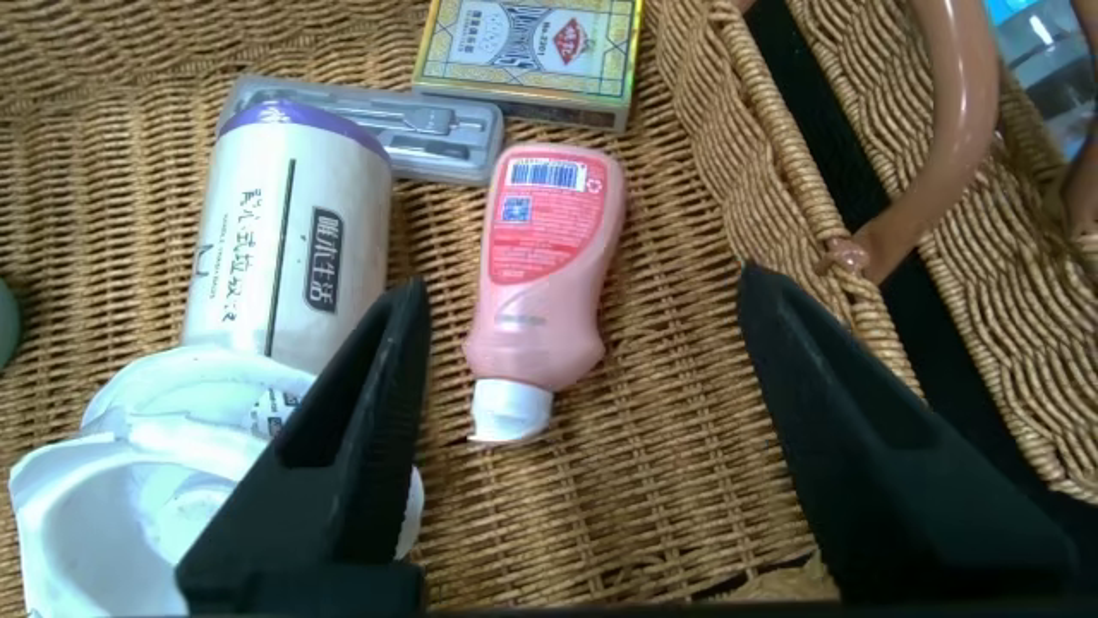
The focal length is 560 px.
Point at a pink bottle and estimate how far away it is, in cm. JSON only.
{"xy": [555, 213], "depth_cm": 20.8}
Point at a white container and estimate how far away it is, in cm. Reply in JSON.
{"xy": [120, 491], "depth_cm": 15.0}
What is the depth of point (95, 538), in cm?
15.2
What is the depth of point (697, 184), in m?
0.243
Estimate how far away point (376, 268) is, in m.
0.199
